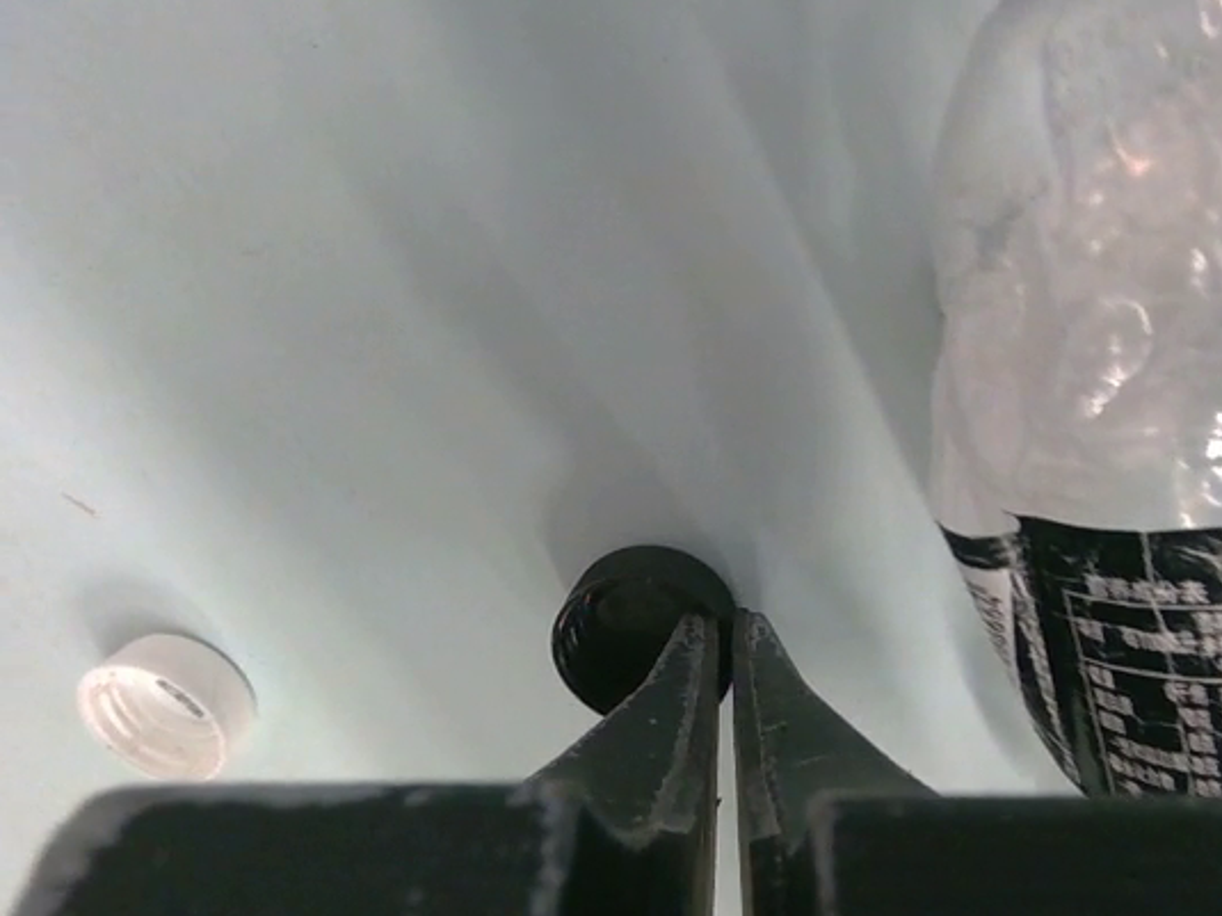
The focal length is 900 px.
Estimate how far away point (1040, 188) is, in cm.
7.7
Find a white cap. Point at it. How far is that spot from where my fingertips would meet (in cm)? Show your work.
Where the fingertips would meet: at (727, 629), depth ≈ 14.9 cm
White cap: at (167, 704), depth ≈ 18.6 cm
Forward = object depth - fingertip depth = 18.6 - 14.9 = 3.7 cm
Right of the fingertips ≈ -11.8 cm
Down from the fingertips ≈ 2.0 cm
Total distance = sqrt(forward^2 + right^2 + down^2) = sqrt(3.7^2 + (-11.8)^2 + 2.0^2) = 12.5 cm
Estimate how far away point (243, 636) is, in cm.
17.6
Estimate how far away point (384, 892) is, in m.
0.032
